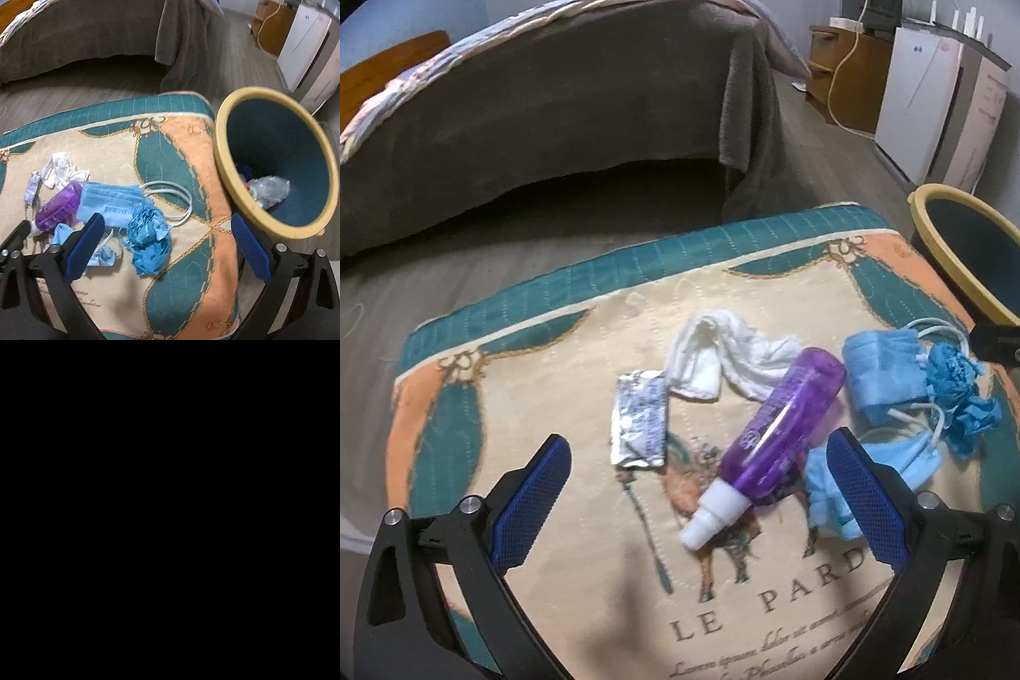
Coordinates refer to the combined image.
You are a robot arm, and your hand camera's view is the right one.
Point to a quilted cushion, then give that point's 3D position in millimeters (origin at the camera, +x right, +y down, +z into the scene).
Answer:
(574, 361), at (-70, 14, 208)

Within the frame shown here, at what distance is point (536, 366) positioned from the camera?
0.678ft

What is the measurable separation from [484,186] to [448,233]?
286 millimetres

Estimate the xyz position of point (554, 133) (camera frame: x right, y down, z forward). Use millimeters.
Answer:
(-256, -409, 509)

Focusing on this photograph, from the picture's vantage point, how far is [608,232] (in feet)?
2.158

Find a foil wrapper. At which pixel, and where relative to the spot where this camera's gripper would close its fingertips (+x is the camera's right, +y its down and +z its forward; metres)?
[640,419], offset (-0.030, 0.008, 0.047)

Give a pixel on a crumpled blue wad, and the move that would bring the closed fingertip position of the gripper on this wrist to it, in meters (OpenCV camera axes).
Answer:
(962, 398), offset (0.163, -0.002, 0.008)

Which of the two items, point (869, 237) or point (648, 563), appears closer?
point (648, 563)

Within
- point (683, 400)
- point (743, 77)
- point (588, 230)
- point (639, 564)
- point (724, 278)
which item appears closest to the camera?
point (639, 564)

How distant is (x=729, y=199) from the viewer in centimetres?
59.0

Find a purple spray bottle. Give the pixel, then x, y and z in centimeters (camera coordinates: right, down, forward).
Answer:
(768, 434), at (4.3, 4.6, 14.8)

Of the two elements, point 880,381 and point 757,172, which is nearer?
point 880,381

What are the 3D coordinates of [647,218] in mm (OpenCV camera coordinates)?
(-74, -268, 675)

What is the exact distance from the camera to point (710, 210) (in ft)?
2.228

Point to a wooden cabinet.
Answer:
(847, 71)

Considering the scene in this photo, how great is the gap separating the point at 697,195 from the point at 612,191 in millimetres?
225

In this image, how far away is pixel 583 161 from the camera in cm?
55.8

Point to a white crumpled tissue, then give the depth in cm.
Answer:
(727, 356), 19.2 cm

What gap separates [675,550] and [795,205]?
75.0cm

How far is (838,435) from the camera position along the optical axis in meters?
0.099

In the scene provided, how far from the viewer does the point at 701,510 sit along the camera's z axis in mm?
140

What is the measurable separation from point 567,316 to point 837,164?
3.286ft

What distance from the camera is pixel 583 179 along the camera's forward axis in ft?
2.664
